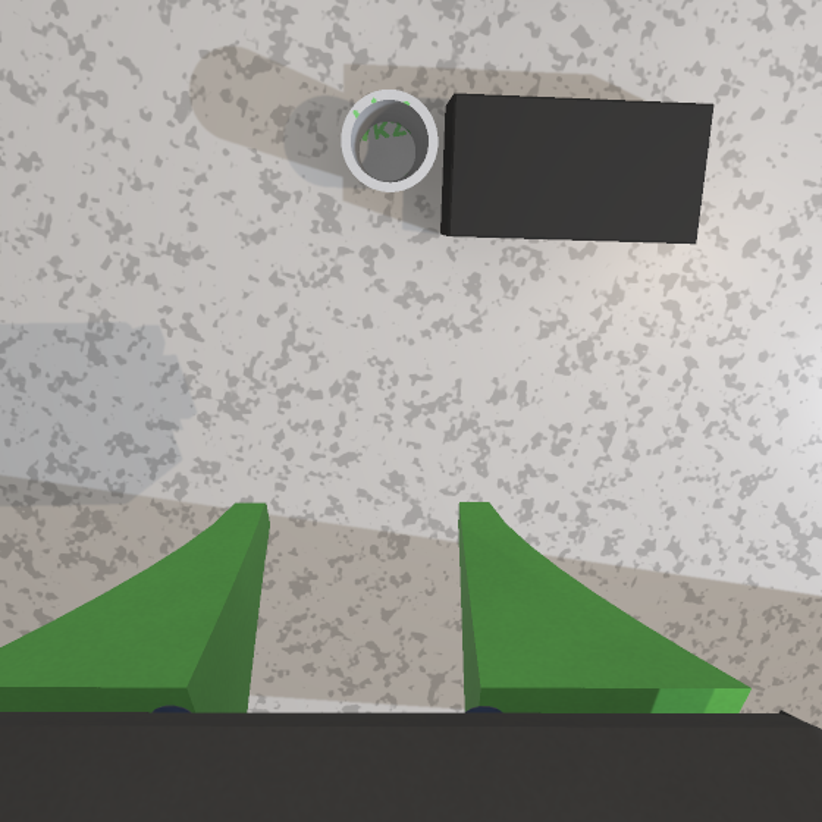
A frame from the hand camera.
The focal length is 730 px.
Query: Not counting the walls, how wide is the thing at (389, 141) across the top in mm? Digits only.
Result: 27
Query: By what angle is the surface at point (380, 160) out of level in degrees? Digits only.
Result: 0
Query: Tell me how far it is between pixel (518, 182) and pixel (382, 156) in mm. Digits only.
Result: 59
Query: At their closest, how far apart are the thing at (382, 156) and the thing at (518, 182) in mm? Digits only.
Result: 7
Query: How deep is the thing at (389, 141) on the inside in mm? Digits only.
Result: 43
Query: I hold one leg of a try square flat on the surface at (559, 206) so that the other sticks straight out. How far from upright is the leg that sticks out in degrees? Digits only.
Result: 0
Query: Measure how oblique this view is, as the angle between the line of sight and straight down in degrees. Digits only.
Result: 15
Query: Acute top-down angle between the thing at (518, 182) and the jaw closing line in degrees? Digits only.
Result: 2
